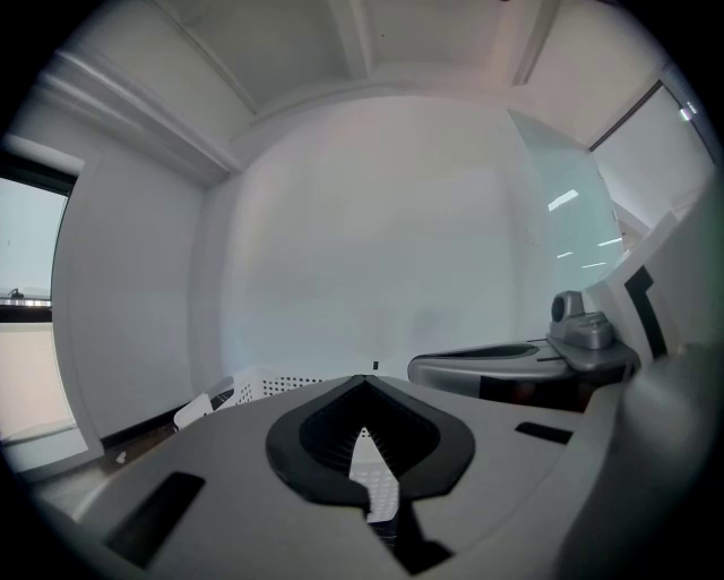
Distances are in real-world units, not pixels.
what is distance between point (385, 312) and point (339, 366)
Best guess: 13.7 inches.

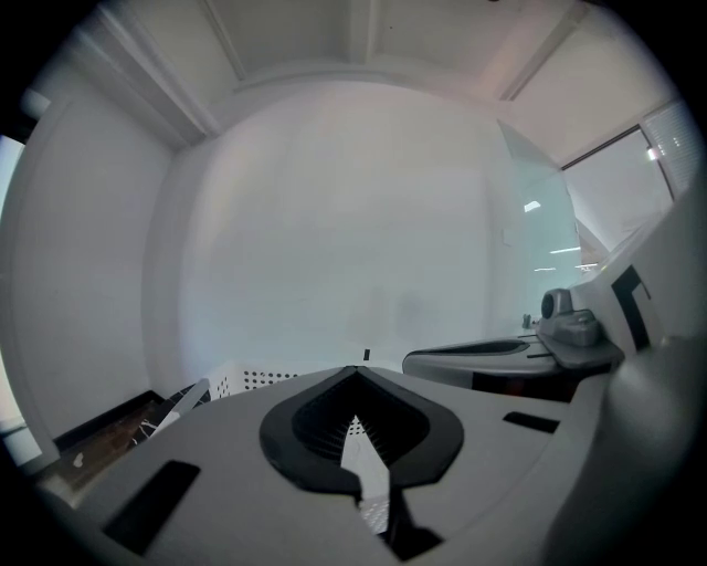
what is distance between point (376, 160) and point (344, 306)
Best guess: 28.7 inches.

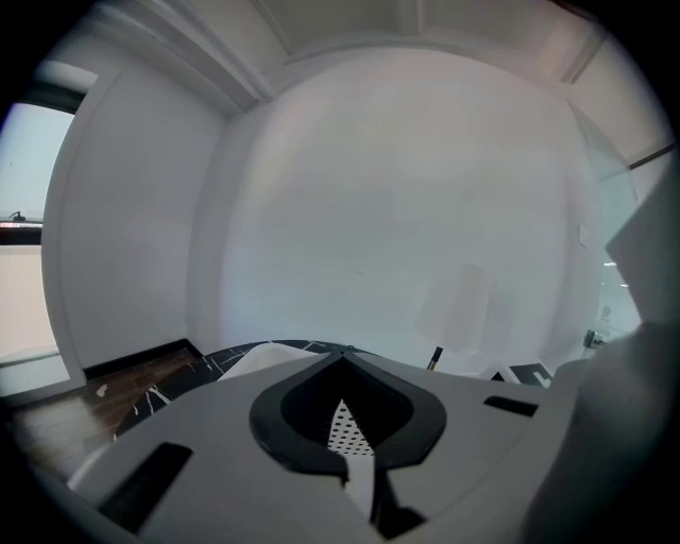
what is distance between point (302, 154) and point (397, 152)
Best guess: 17.1 inches.

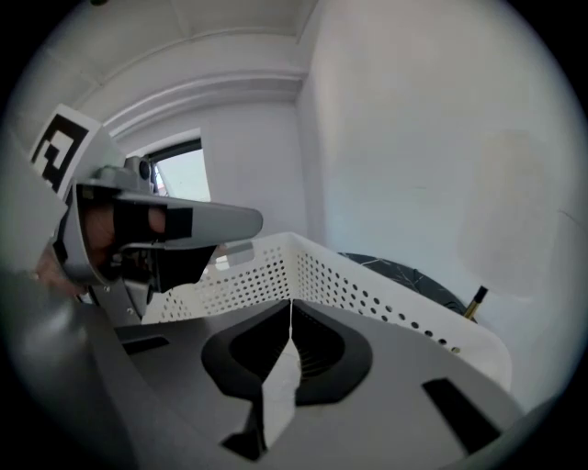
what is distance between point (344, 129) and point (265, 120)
Best guess: 41.1 inches.

